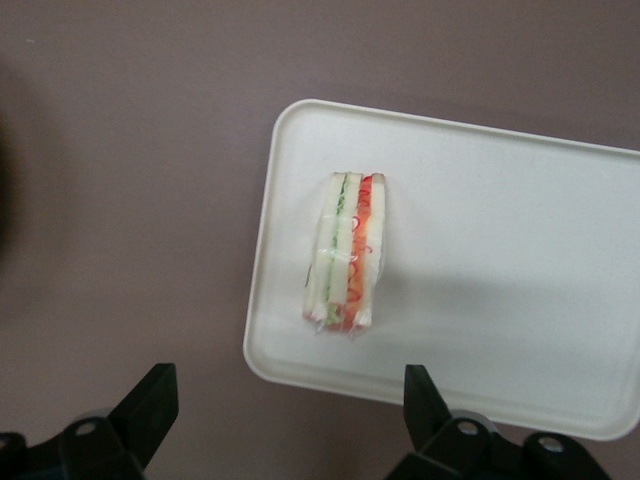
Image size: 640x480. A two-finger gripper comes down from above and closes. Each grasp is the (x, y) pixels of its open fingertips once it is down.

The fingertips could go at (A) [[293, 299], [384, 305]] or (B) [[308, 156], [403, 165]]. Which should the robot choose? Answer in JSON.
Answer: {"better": "A", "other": "misses"}

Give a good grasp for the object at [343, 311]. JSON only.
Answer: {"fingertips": [[290, 263], [399, 281]]}

